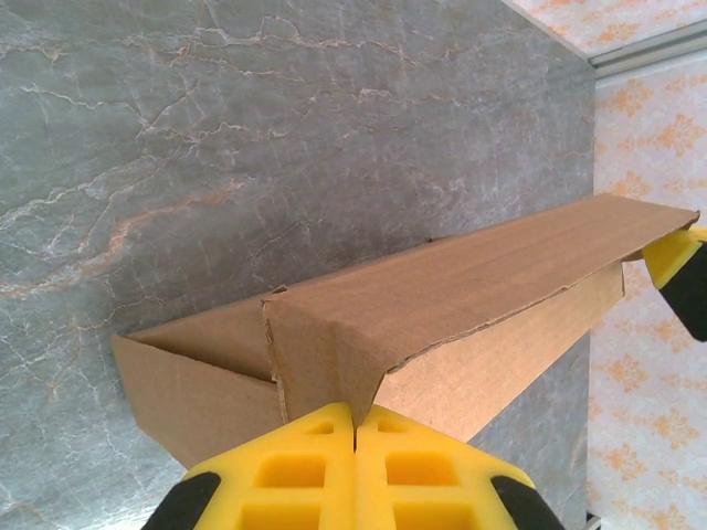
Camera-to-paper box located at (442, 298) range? 10.5 cm
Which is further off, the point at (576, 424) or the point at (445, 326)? the point at (576, 424)
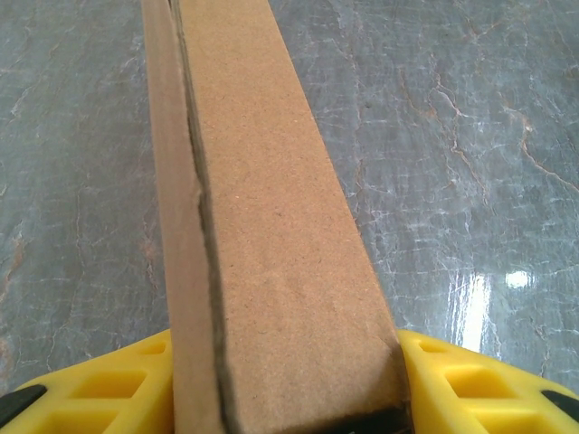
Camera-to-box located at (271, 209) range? 9.2 cm
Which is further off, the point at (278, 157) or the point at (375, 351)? the point at (278, 157)
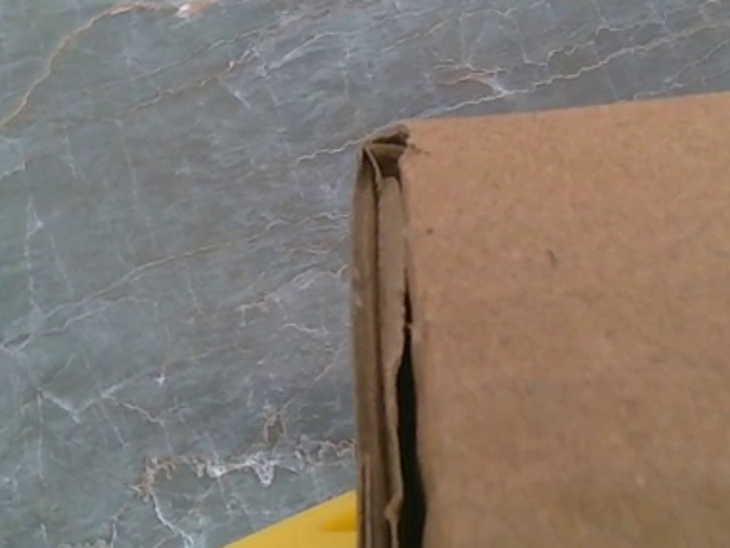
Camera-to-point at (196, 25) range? 27.0 cm
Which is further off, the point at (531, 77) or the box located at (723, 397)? the point at (531, 77)
